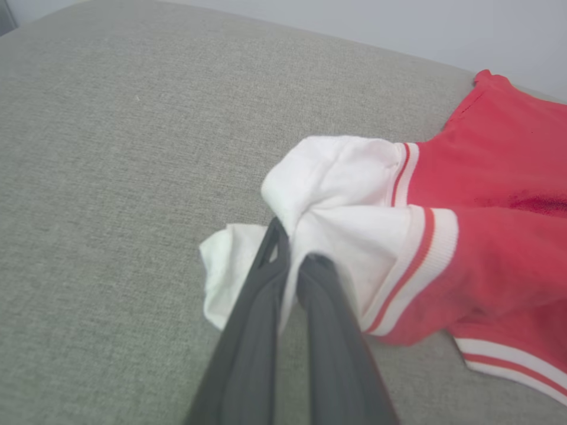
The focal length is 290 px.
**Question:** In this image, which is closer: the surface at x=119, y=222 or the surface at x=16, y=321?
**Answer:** the surface at x=16, y=321

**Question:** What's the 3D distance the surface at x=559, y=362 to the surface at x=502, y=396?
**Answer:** 4 cm

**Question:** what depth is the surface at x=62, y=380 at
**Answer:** 12 cm

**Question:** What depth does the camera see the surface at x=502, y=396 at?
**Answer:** 13 cm

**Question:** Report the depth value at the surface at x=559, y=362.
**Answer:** 14 cm

